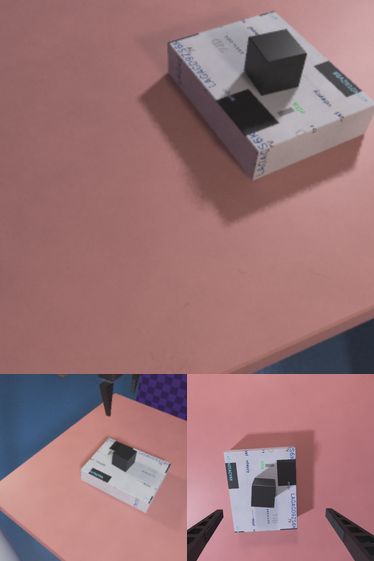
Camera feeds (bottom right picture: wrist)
Can you tell if the spot at pixel (317,551) is closer to the camera than the box at (262,468)? Answer yes or no.
no
Can you tell if the spot at pixel (273,466) is closer to the camera than the spot at pixel (213,493)? Answer yes or no.
yes
Can you tell if the spot at pixel (283,453) is closer to the camera than the spot at pixel (289,558)? Answer yes or no.
yes
Can you tell if the spot at pixel (211,554) is closer to the camera than the block at (263,492)? Answer yes or no.
no
Depth reading at the spot at pixel (253,486)? No need to be exact. Use a full sentence.
The distance from the camera to the spot at pixel (253,486) is 8 in.
How far is the block at (263,492) to the box at (262,468)? No need to be exact. Use a full sentence.
The direct distance between the block at (263,492) and the box at (262,468) works out to 2 in.
